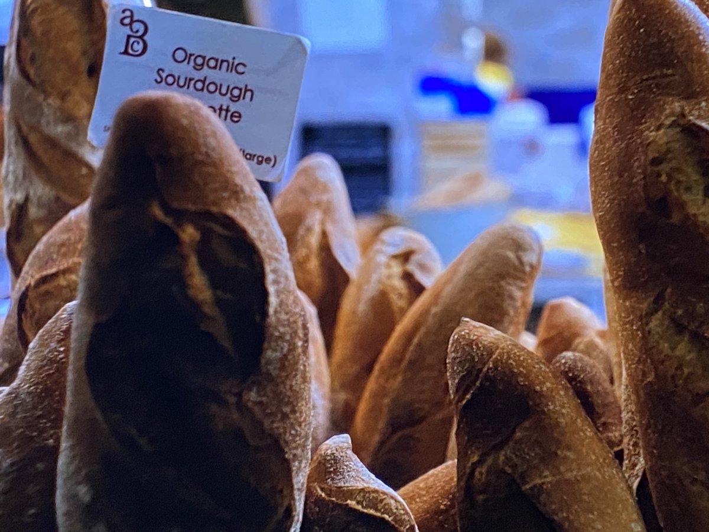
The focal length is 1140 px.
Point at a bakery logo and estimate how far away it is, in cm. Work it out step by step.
Location: (134, 35)
Opposite edges: (130, 9), (137, 57)
Apparent span = √((137 − 130)² + (57 − 9)²) = 49 px
Physical span ≈ 2.2 cm
Distance from the camera = focal length × physical span / apparent span = 1140 × 2.2 / 49 = 51.2 cm
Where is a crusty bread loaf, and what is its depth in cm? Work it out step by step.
Location: (422, 347)
Opposite edges: (368, 467), (517, 226)
Apparent span = √((517 − 368)² + (467 − 226)²) = 283 px
Physical span ≈ 14.5 cm
Distance from the camera = focal length × physical span / apparent span = 1140 × 14.5 / 283 = 58.4 cm
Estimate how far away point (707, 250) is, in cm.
46.0
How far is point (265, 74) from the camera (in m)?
0.540
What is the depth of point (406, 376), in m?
0.585
